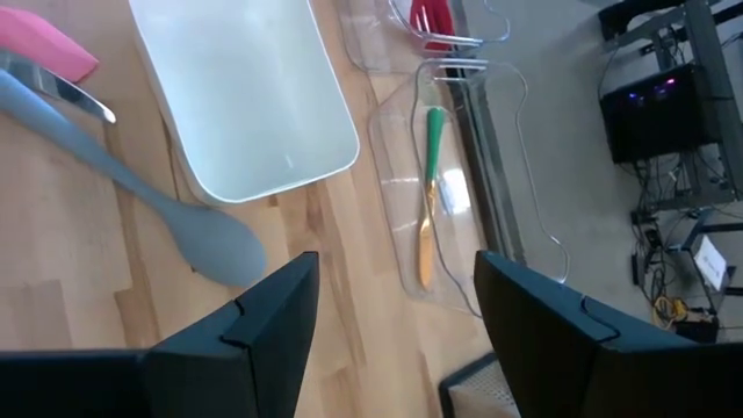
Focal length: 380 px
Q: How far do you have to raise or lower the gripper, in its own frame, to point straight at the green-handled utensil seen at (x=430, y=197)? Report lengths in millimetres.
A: It's 99 millimetres down.
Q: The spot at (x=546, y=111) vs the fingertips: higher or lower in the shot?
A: In the shot, the spot at (x=546, y=111) appears higher than the fingertips.
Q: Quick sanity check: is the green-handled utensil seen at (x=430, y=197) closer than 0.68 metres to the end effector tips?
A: Yep.
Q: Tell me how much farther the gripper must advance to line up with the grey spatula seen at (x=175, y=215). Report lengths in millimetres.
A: Approx. 200 millimetres.
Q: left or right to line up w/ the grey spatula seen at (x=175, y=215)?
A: Left, judging by the image.
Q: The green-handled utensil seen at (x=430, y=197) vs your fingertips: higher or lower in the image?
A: The green-handled utensil seen at (x=430, y=197) is higher in the image.
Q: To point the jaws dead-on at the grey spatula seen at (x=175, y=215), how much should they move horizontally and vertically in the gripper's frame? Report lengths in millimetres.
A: The gripper should go 176 millimetres left and 64 millimetres down.
